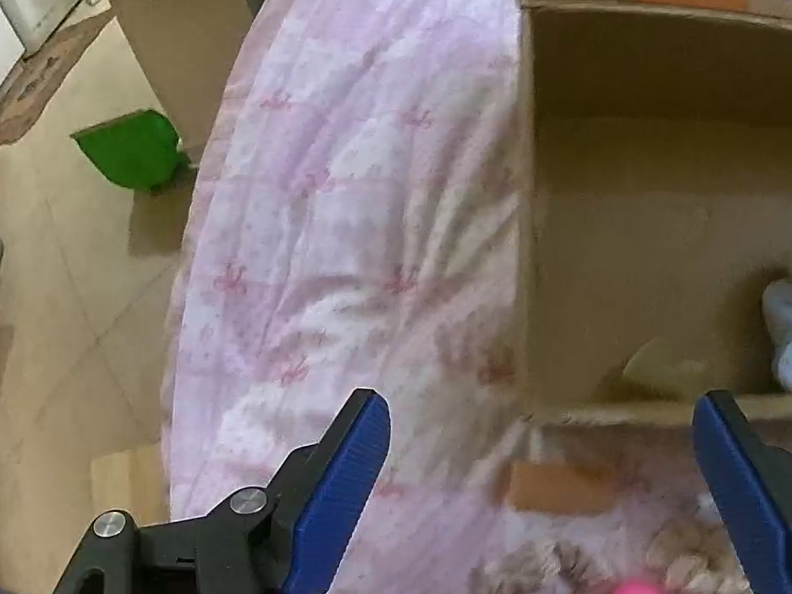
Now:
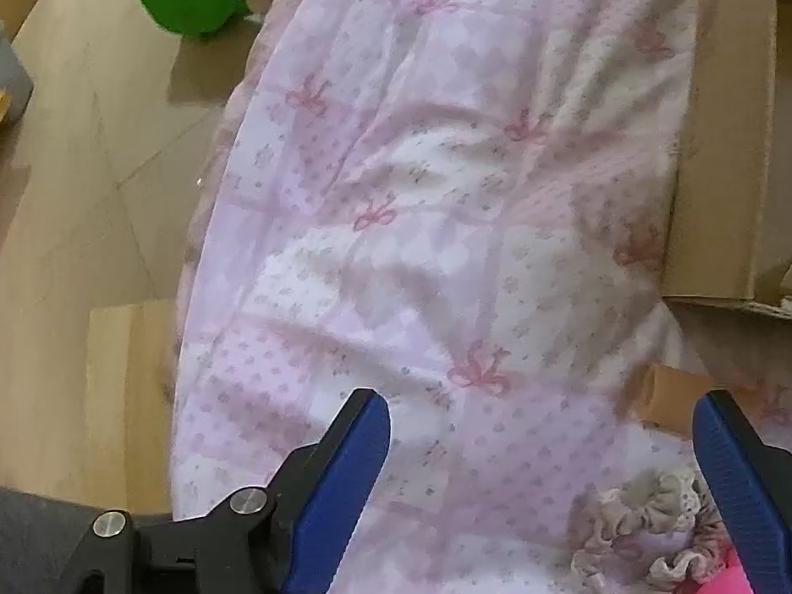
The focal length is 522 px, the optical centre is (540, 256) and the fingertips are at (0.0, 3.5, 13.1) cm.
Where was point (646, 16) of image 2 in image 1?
[490, 157]
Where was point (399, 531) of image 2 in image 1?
out of view
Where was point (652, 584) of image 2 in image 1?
out of view
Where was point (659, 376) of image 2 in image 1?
[517, 472]
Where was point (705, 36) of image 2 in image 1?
[521, 180]
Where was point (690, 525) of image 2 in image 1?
[555, 583]
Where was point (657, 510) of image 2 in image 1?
[526, 574]
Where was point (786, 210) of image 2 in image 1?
[623, 309]
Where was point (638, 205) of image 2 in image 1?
[492, 333]
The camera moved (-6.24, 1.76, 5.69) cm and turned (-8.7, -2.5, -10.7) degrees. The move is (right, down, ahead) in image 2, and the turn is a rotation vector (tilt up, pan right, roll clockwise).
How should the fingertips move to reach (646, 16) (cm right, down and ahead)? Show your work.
Same point in image 1: (490, 157)
Lens distortion: too large to triangulate
Depth ≈ 28.5 cm
Right of the camera ≈ 6.3 cm
Down from the camera ≈ -14.4 cm
Offset = (right, down, depth) - fingertips = (6.3, -14.4, 28.5) - (0.0, 3.5, 13.1) = (6.3, -17.9, 15.4) cm
Would the fingertips close on that exact spot? no
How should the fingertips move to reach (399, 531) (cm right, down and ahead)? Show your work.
Same point in image 1: out of view, so can't triangulate
Depth ≈ 17.6 cm
Right of the camera ≈ -5.4 cm
Down from the camera ≈ 10.6 cm
Offset = (right, down, depth) - fingertips = (-5.4, 10.6, 17.6) - (0.0, 3.5, 13.1) = (-5.4, 7.1, 4.5) cm
Would the fingertips close on that exact spot? no
